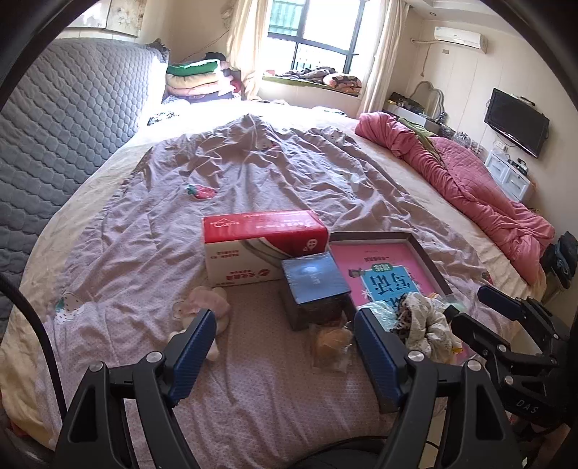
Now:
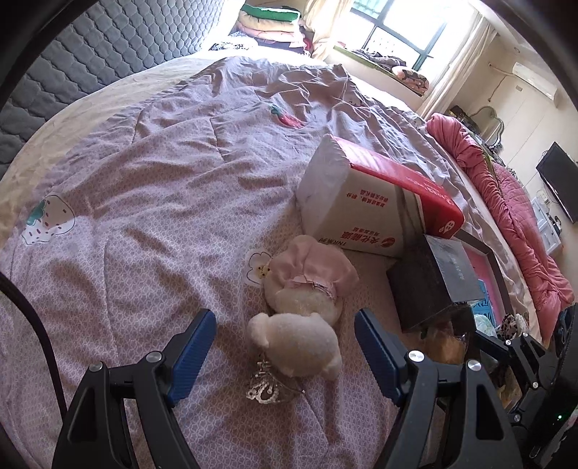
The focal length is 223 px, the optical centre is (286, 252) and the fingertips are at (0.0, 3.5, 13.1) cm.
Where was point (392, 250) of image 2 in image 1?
[274, 275]
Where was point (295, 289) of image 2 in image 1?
[189, 317]
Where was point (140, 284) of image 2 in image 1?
[124, 329]
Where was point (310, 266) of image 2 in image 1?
[195, 304]
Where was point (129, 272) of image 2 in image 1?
[118, 325]
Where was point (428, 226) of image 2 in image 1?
[289, 251]
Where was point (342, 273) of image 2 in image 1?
[213, 304]
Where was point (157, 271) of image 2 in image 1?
[131, 322]
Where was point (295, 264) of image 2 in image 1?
[189, 304]
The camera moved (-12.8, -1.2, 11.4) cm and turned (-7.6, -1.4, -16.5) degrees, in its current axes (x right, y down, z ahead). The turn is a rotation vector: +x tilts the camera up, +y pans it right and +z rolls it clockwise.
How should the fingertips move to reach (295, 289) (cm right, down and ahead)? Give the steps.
In image 1: (189, 317)
Lens distortion: too large to triangulate
Estimated depth ≈ 13.1 cm
Right of the camera = (x - centre x) * depth / focal length = (295 - 286) * 13.1 / 223 = 0.5 cm
Down from the camera = (y - centre y) * depth / focal length = (289 - 252) * 13.1 / 223 = 2.2 cm
Offset = (right, down, depth) - fingertips = (0.5, 2.2, 13.1) - (0.0, 3.5, 13.1) = (0.5, -1.3, 0.0) cm
Between the fingers? maybe
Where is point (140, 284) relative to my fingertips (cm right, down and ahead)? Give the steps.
In image 1: (124, 329)
Lens distortion: too large to triangulate
Estimated depth ≈ 11.8 cm
Right of the camera ≈ -9.3 cm
Down from the camera ≈ 2.0 cm
Offset = (right, down, depth) - fingertips = (-9.3, 2.0, 11.8) - (0.0, 3.5, 13.1) = (-9.3, -1.5, -1.3) cm
Between the fingers? no
